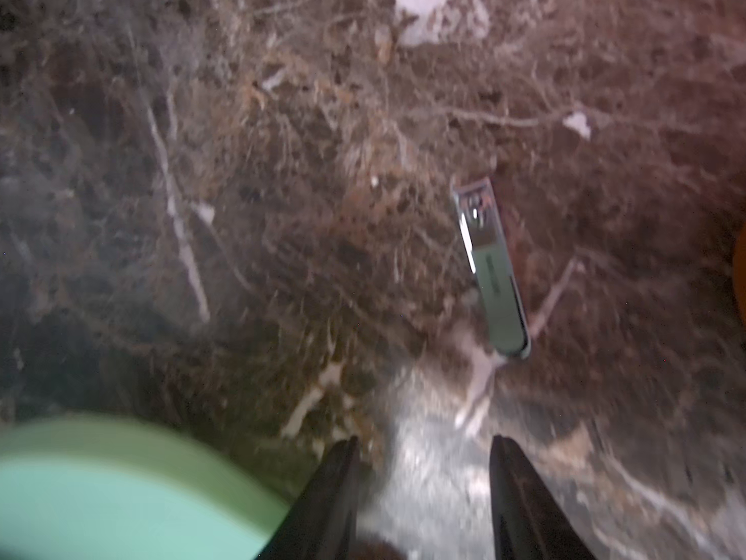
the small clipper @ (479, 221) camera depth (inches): 4.4
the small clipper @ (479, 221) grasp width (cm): 1.2
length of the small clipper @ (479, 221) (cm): 5.8
